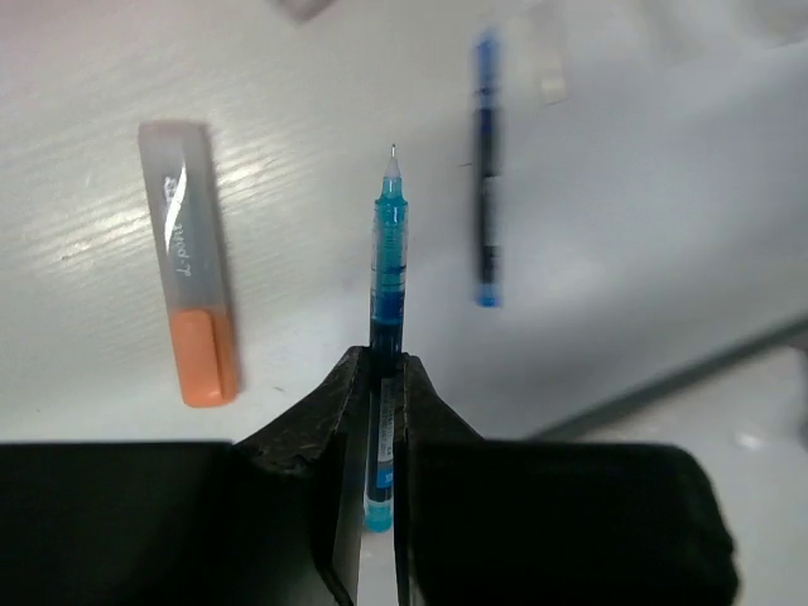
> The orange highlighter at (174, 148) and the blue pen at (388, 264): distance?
10.6 cm
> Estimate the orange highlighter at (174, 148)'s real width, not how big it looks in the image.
2.3 cm
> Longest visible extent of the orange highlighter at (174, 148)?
11.2 cm
